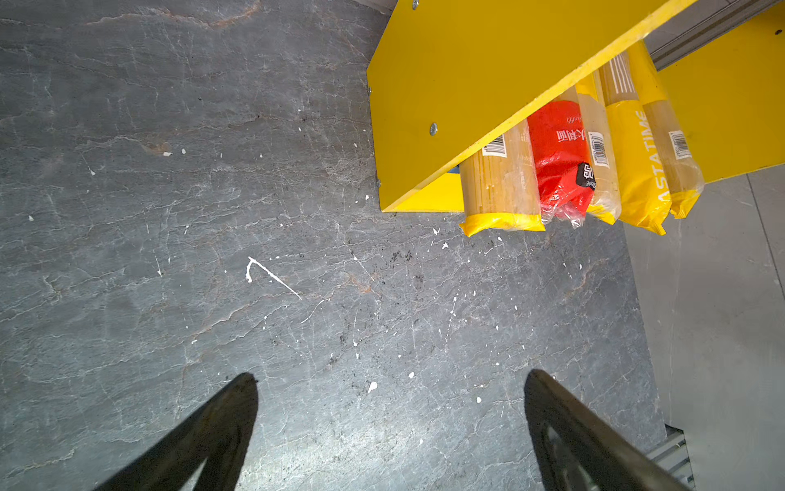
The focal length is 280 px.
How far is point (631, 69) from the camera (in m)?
0.403
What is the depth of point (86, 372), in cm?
22.7
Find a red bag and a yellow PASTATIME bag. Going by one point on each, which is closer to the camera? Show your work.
Red bag: at (565, 174), depth ≈ 25.0 cm
Yellow PASTATIME bag: at (644, 191), depth ≈ 32.3 cm
Compare the depths: 25.0 < 32.3
Closer to the camera: red bag
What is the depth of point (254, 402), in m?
0.094
